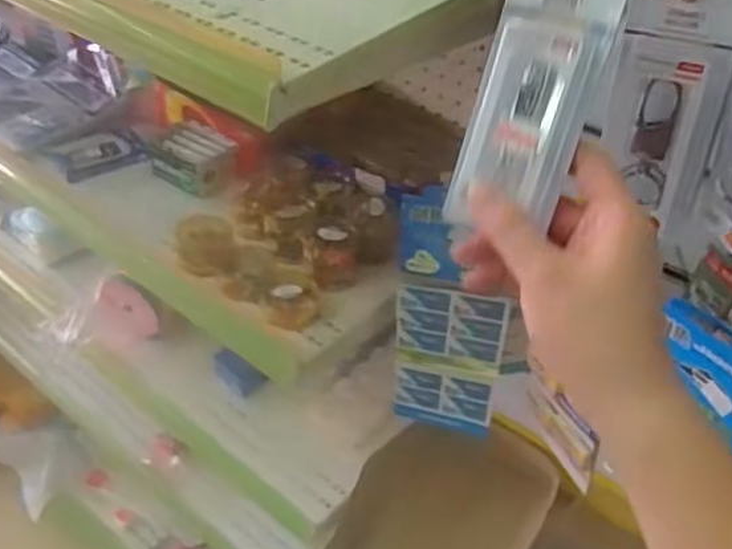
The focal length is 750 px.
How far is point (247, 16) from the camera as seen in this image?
1.924 feet

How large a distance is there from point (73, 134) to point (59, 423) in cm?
86.4

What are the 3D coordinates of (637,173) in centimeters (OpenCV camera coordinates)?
(16.2, -6.0, 45.4)

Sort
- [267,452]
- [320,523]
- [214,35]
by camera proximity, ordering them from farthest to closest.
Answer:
1. [267,452]
2. [320,523]
3. [214,35]

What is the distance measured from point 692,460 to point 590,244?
4.07 inches

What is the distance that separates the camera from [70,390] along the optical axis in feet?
4.689

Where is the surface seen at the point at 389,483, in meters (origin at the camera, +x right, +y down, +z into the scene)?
(0.027, 0.247, 0.887)

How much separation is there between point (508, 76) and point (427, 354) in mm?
401

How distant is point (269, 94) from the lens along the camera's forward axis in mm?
500

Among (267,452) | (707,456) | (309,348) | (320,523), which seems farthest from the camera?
(267,452)

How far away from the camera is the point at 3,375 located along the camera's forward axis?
5.387ft

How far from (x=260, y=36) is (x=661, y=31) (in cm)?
28.4

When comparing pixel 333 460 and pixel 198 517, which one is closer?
pixel 333 460

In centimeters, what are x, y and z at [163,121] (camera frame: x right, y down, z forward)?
(-25.9, -19.4, 96.3)

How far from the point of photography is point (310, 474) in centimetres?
94.9

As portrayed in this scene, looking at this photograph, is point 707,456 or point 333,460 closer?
point 707,456

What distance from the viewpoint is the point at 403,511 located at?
0.870 metres

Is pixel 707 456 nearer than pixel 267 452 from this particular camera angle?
Yes

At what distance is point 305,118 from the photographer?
3.063ft

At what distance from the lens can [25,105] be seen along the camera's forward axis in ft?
3.295

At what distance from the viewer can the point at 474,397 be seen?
0.756 metres

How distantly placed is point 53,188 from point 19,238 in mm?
422

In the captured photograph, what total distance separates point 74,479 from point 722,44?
5.165 feet
